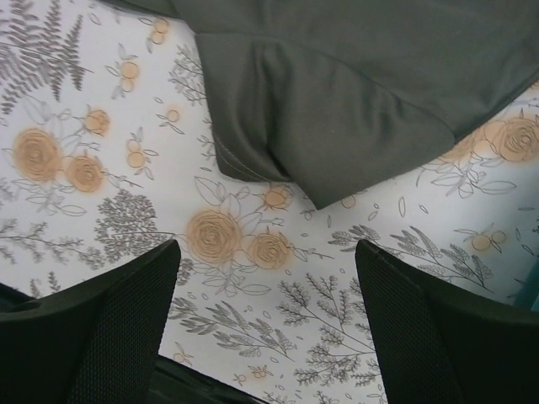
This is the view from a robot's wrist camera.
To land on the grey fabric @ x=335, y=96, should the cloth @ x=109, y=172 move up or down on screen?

up

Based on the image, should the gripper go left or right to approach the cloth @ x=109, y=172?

left

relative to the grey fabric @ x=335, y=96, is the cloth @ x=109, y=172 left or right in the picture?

left

